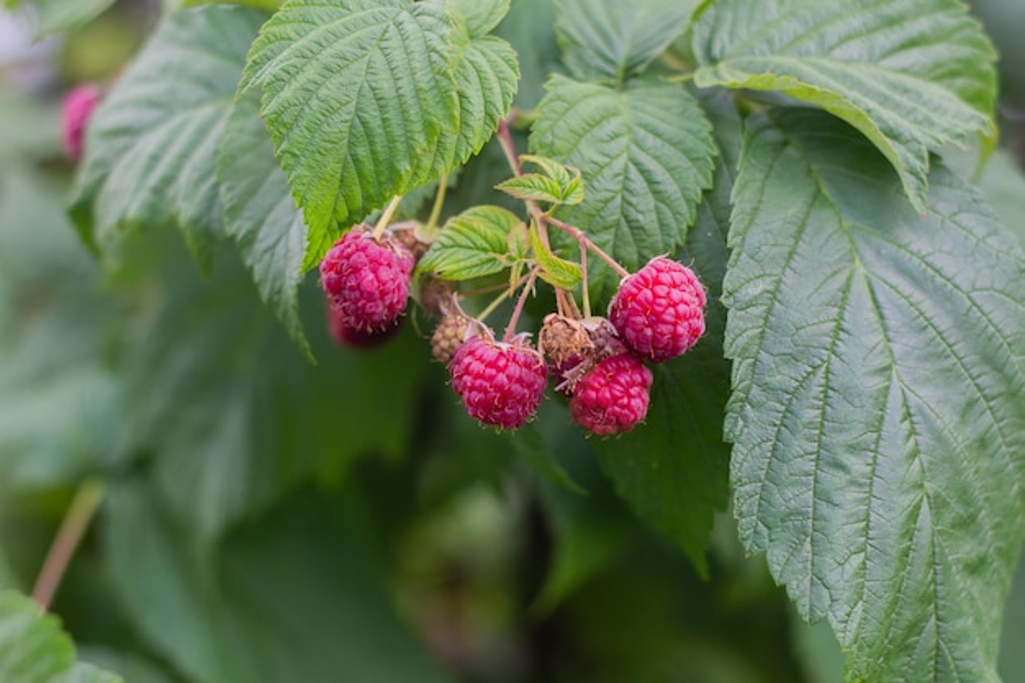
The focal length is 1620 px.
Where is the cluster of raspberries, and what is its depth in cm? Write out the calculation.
Position in the image: (518, 364)
Opposite edges: (328, 298), (685, 351)
Apparent span = √((685 − 328)² + (351 − 298)²) = 361 px
Real span ≈ 6.9 cm
Distance = focal length × real span ÷ apparent span = 1620 × 6.9 ÷ 361 = 31.0 cm
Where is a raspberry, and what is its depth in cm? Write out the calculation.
Position in the image: (659, 310)
Opposite edges: (647, 359), (673, 261)
Apparent span = √((673 − 647)² + (359 − 261)²) = 101 px
Real span ≈ 1.9 cm
Distance = focal length × real span ÷ apparent span = 1620 × 1.9 ÷ 101 = 30.5 cm
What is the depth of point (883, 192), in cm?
33.7
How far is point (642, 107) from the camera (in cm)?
33.7
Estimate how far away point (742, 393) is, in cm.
31.0
